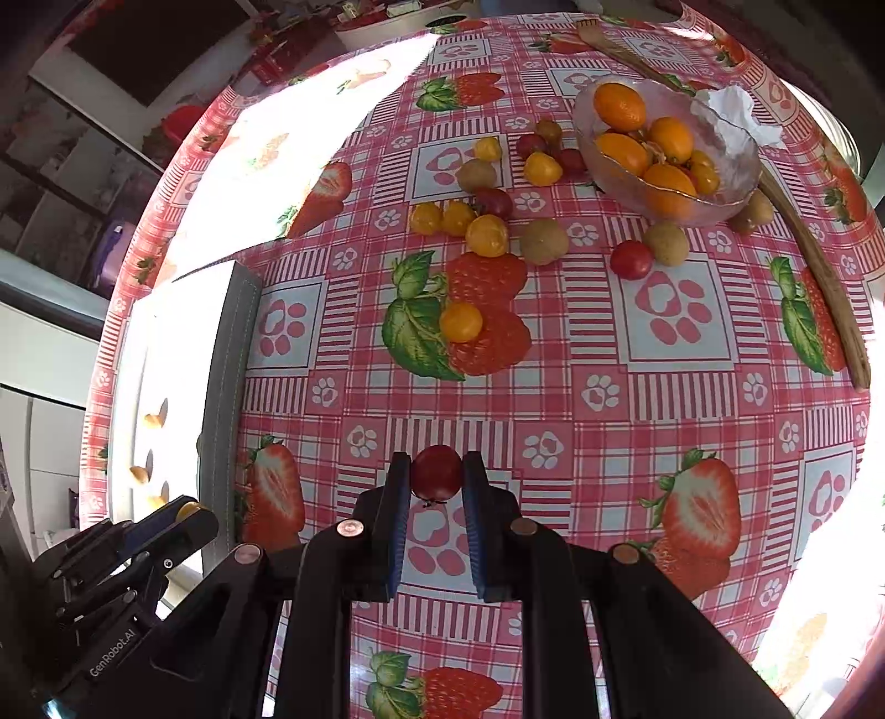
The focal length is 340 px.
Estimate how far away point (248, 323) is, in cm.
22.9
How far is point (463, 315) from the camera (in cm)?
16.7
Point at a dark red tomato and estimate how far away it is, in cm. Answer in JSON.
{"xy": [435, 478], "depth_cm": 11.8}
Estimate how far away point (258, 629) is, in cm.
4.9
